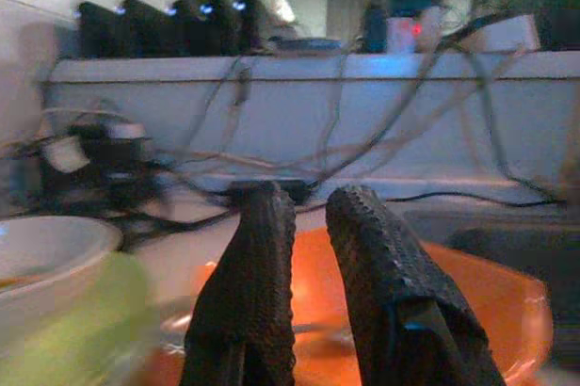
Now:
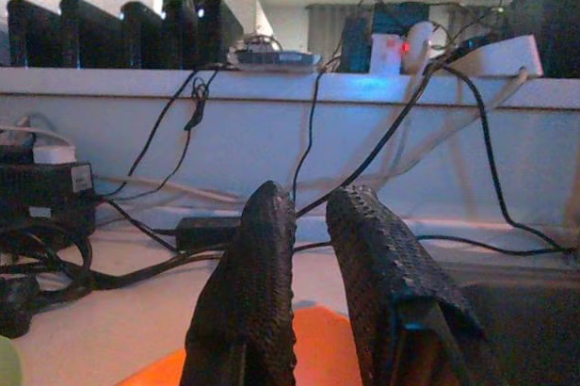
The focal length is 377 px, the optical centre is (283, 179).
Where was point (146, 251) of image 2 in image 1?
[206, 206]
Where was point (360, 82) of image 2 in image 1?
[379, 61]
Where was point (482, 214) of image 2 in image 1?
[487, 171]
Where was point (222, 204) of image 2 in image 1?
[263, 169]
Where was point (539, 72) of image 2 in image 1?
[536, 47]
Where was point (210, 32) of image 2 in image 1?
[246, 22]
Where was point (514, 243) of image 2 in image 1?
[514, 196]
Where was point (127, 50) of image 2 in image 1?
[177, 40]
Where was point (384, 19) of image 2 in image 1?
[400, 4]
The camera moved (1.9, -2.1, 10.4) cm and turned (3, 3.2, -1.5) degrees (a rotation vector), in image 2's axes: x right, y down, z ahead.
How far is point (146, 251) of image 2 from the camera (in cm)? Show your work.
Same point in image 1: (206, 206)
Lens distortion: small
With the camera's turn undone = (206, 206) rotated by (-3, -3.2, 1.5) degrees = (182, 224)
Disparity in x = 182 − 146 = 36 px
Pixels from centre = 182 − 283 = -101 px
Depth = (focal length × move right − pixels from centre × move ahead) / disparity = (377 × 1.9 − (-101) × 10.4) / 36 = (716.3 − (-1050.4)) / 36 = 1766.7 / 36 = 49.1 cm
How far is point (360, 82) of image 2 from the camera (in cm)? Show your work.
Same point in image 1: (379, 61)
Lens distortion: small
With the camera's turn undone = (379, 61) rotated by (-3, -3.2, 1.5) degrees = (358, 86)
Disparity in y = 86 − 82 = 4 px, too small to triangulate
Estimated depth ≈ 49.7 cm
